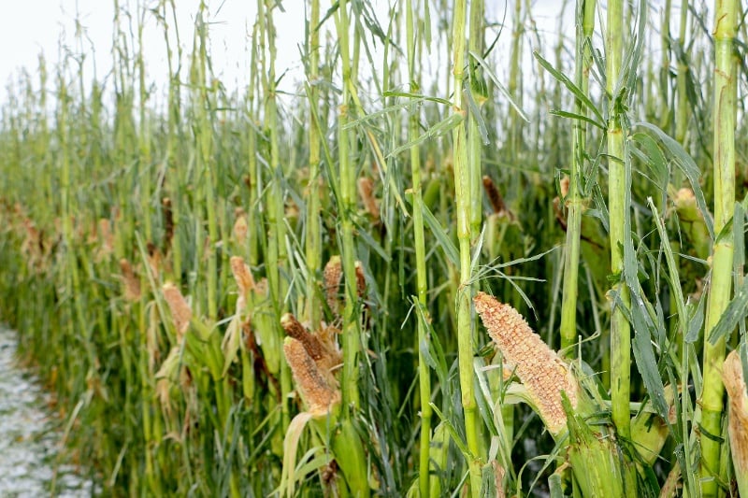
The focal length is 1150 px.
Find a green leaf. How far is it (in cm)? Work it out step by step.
Location: (683, 167)
Edge pixels: (650, 122), (713, 239)
Size in pixels = √((713 − 650)² + (239 − 122)²) = 133 px
True size ≈ 13.0 cm
Distance = focal length × true size / size in pixels = 1150 × 13.0 / 133 = 112.4 cm
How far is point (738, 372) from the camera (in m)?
1.064
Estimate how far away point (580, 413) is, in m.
1.217
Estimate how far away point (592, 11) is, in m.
1.190
